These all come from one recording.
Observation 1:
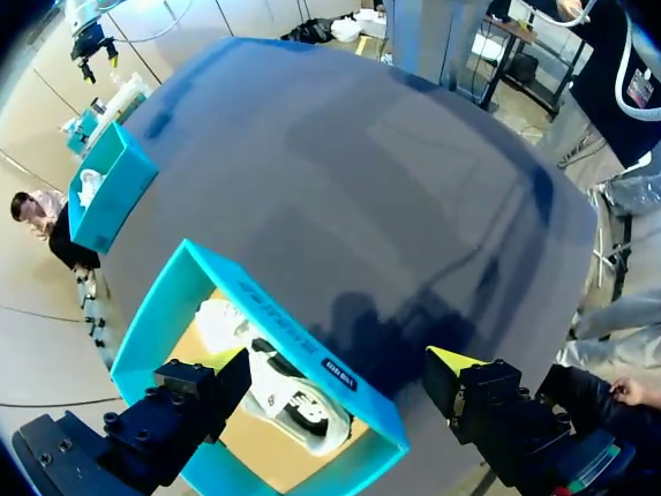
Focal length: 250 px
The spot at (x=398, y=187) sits 417 mm from the camera.
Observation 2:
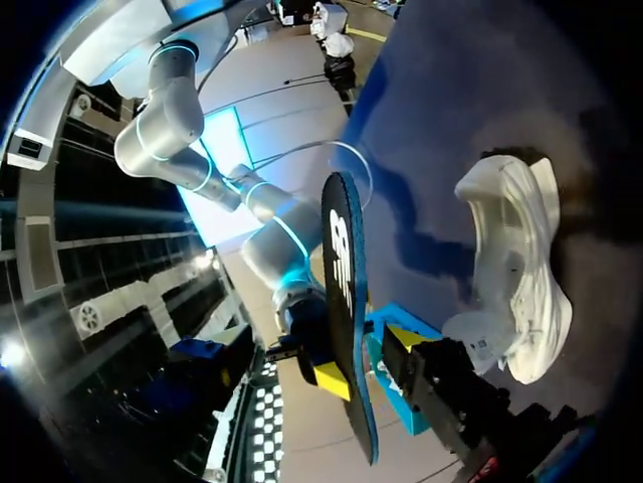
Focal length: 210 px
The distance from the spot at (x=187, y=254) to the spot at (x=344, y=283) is 6472 mm.
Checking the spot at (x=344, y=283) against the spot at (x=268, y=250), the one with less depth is the spot at (x=344, y=283).
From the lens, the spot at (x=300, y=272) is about 408 mm away.
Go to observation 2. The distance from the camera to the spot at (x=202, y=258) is 6007 mm.
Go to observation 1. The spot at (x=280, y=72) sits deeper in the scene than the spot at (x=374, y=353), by 242 mm.
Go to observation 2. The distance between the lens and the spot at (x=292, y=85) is 1832 mm.
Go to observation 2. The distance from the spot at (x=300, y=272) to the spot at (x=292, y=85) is 2322 mm.
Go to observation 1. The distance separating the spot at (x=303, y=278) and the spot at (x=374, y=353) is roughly 164 mm.
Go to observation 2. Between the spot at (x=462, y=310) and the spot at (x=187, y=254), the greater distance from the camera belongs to the spot at (x=187, y=254).
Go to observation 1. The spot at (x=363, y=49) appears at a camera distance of 1740 mm.
